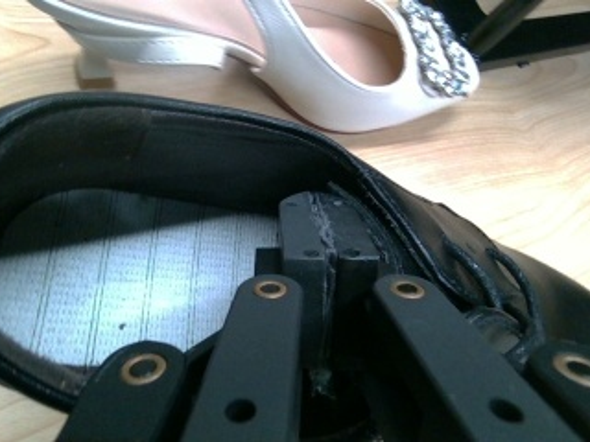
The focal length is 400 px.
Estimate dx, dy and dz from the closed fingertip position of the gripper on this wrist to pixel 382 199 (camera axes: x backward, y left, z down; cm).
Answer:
(-0.7, -2.2, -0.8)

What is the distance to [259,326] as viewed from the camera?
6.5 cm

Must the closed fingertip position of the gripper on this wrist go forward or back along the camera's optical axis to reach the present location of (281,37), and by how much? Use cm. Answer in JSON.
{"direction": "forward", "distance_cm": 4.2}

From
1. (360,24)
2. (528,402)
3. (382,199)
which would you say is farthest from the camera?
(360,24)

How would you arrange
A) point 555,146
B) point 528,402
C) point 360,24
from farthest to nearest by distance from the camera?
1. point 555,146
2. point 360,24
3. point 528,402

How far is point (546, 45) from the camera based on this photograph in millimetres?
298

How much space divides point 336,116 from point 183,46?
0.084 meters

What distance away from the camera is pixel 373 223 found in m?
0.115

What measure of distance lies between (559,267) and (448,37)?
0.152m

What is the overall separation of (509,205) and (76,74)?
250 mm

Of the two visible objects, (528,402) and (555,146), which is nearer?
(528,402)

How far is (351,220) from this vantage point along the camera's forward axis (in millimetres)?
109

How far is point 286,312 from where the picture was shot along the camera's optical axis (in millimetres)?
69

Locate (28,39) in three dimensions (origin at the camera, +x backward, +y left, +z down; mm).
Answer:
(-175, 121, -83)

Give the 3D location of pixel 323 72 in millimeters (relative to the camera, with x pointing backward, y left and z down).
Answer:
(-168, -12, -62)

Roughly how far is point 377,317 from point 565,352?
29 millimetres

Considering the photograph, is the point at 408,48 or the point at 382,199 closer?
the point at 382,199

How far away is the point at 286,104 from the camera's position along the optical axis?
8.41 inches

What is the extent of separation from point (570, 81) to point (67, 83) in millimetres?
346

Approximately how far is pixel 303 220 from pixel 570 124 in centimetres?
28.4

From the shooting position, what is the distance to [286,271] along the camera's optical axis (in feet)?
0.280

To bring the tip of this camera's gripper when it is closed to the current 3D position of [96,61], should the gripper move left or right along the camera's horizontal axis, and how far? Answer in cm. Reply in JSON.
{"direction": "left", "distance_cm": 9.6}

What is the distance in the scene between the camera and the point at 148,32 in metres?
0.134

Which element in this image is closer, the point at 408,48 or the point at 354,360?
the point at 354,360

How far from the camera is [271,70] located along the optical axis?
0.166 meters

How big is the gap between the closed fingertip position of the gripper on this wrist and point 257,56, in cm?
8.4

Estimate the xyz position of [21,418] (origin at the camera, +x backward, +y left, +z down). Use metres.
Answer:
(-0.134, 0.096, 0.069)
